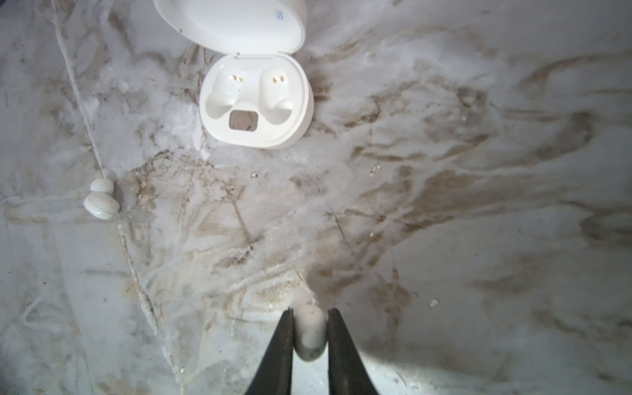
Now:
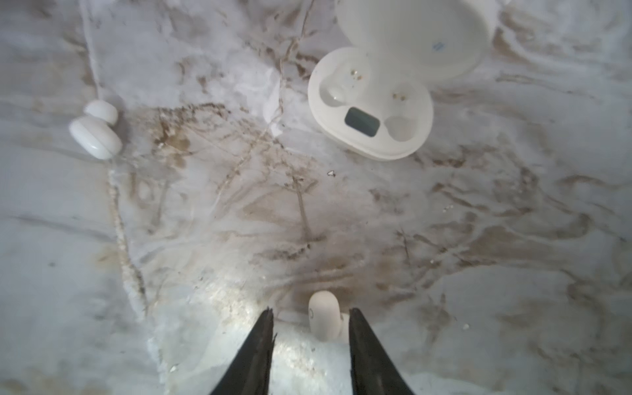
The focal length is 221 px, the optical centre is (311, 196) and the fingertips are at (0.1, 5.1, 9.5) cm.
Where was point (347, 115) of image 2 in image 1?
[230, 119]
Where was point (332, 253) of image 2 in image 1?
[272, 250]
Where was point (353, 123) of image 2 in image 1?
[238, 124]
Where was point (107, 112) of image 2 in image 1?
[104, 184]
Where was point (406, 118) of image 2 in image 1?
[287, 97]
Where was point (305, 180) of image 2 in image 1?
[235, 188]
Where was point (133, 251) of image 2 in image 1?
[141, 281]
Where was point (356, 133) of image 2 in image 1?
[242, 133]
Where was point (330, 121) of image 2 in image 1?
[221, 131]
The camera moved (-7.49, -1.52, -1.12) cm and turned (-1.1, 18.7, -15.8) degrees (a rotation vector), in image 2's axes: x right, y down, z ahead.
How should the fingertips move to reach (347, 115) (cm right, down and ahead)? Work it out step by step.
Same point in image 1: (230, 119)
Lens distortion: small
With the camera's turn undone = (230, 119) rotated by (1.1, -18.7, 15.8) degrees = (165, 66)
Disparity in x = 165 − 347 = -182 px
Pixels from centre = 165 − 311 = -146 px
Depth = (focal length × move right − pixels from centre × move ahead) ÷ disparity = (221 × (-7.49) − (-146) × (-1.12)) ÷ (-182) = (-1655.29 − 163.52) ÷ (-182) = -1818.81 ÷ (-182) = 10.0 cm
Right of the camera ≈ 1.7 cm
Down from the camera ≈ -3.4 cm
From the fingertips = (right, down, depth) − fingertips = (1.7, -3.4, 10.0) − (0.1, 5.1, 9.5) = (1.6, -8.5, 0.5) cm
Is that point where the fingertips would close? no
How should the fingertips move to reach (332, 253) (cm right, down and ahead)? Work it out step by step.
Same point in image 1: (272, 250)
Lens distortion: small
With the camera's turn undone = (272, 250) rotated by (1.1, -18.7, 15.8) degrees = (176, 227)
Disparity in x = 176 − 332 = -156 px
Pixels from centre = 176 − 311 = -135 px
Depth = (focal length × move right − pixels from centre × move ahead) ÷ disparity = (221 × (-7.49) − (-135) × (-1.12)) ÷ (-156) = (-1655.29 − 151.2) ÷ (-156) = -1806.49 ÷ (-156) = 11.6 cm
Right of the camera ≈ 1.1 cm
Down from the camera ≈ 2.8 cm
From the fingertips = (right, down, depth) − fingertips = (1.1, 2.8, 11.6) − (0.1, 5.1, 9.5) = (1.0, -2.3, 2.1) cm
Is that point where the fingertips would close? no
